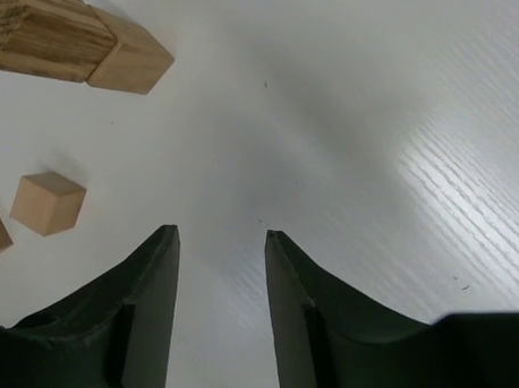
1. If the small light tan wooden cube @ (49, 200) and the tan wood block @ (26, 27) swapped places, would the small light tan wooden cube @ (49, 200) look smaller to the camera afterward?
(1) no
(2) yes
(1) no
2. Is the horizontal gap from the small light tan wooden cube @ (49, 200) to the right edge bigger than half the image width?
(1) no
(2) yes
(2) yes
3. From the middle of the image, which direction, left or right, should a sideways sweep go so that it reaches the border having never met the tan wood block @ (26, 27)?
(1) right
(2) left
(1) right
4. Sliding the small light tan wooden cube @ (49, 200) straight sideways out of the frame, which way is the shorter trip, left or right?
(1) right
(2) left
(2) left
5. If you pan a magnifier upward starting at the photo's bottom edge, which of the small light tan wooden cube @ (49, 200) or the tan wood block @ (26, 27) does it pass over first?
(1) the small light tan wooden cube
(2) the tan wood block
(1) the small light tan wooden cube
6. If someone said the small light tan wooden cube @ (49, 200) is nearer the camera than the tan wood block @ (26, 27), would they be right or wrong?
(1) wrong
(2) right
(1) wrong
